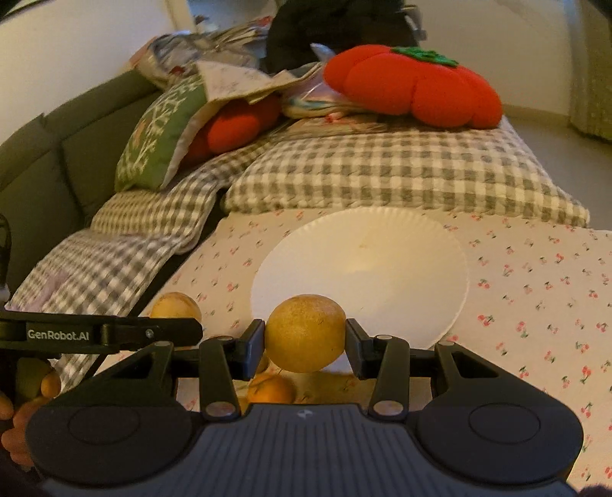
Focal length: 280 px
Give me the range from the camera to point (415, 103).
15.2 in

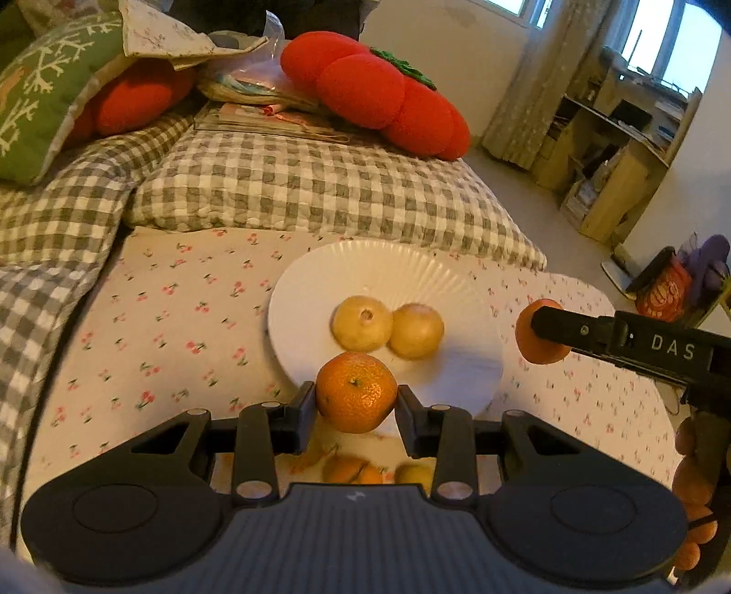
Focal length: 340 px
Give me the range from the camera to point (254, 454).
2.9 in

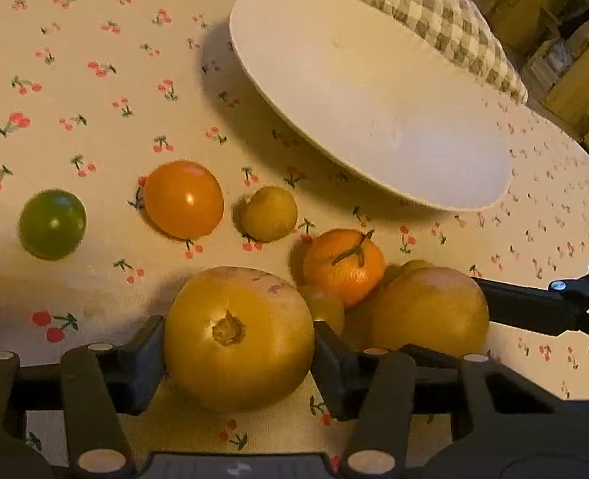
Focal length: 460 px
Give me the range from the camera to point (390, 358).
4.0 in

